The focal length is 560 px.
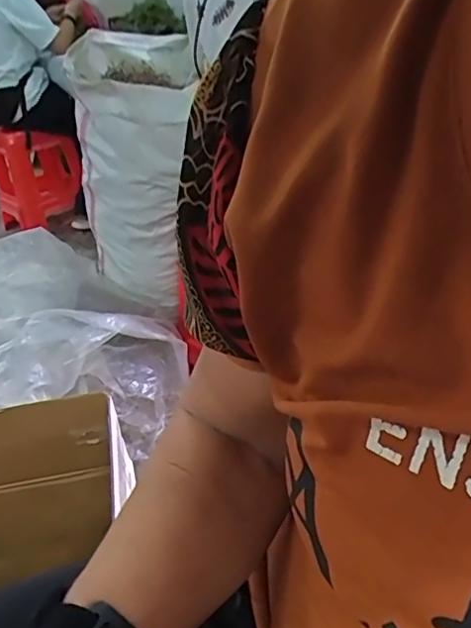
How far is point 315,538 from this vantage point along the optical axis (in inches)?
8.04

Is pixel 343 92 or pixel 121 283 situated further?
pixel 121 283

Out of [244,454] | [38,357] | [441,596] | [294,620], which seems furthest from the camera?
[38,357]

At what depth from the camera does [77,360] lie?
111.9cm

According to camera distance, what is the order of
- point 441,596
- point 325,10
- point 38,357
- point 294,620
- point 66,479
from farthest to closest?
point 38,357
point 66,479
point 294,620
point 325,10
point 441,596

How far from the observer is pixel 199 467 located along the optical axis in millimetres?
298

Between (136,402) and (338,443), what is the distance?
1051 mm

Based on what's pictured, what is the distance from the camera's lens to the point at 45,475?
2.542 feet

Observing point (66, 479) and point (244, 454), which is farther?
point (66, 479)

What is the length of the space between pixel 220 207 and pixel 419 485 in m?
0.117

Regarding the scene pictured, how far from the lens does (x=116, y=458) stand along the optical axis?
680mm

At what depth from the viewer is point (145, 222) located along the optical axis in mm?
1333

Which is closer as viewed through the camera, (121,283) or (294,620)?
(294,620)

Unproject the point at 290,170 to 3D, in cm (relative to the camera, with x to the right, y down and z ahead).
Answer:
(1.8, -4.7, 18.7)

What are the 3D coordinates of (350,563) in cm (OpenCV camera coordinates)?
(3.9, 8.5, 19.1)

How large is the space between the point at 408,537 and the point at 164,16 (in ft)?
8.320

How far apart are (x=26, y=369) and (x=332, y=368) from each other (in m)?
1.017

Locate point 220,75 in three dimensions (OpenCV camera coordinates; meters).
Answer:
(-0.006, -0.093, 0.222)

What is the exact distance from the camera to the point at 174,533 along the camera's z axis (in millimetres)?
278

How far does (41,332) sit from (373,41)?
1033mm

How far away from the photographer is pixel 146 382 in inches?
47.71

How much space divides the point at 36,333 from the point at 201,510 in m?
0.899

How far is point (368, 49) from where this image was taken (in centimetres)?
17.7
